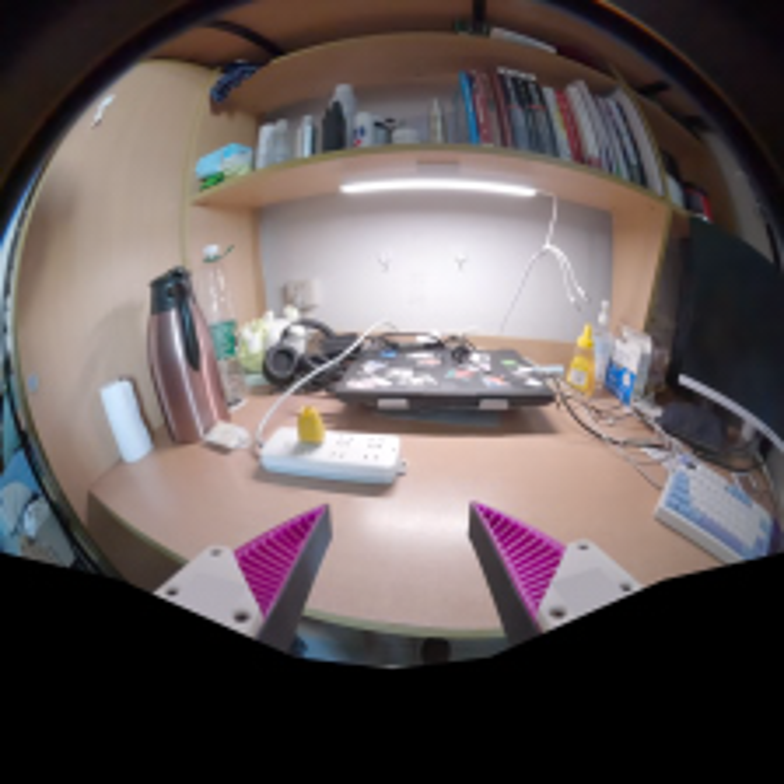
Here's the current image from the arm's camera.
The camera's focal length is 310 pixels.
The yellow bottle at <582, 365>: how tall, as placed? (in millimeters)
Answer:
131 millimeters
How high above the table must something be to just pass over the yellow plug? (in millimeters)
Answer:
76 millimeters
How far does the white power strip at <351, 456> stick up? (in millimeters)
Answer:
31 millimeters
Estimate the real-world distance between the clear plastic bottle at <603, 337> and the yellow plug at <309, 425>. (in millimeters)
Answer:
620 millimeters
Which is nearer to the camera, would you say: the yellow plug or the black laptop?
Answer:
the yellow plug
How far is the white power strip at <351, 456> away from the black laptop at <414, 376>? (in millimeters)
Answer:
207 millimeters
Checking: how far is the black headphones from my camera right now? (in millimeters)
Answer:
632 millimeters
